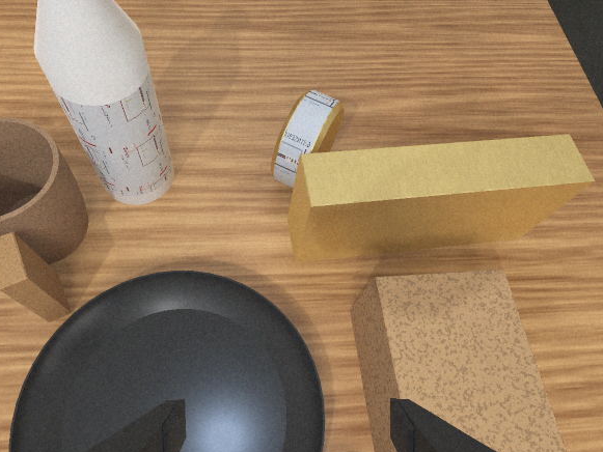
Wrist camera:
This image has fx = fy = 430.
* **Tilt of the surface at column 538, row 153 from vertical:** 90°
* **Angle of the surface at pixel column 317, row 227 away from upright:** 0°
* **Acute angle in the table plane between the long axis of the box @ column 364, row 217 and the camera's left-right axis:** 10°
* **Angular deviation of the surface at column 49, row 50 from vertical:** 26°
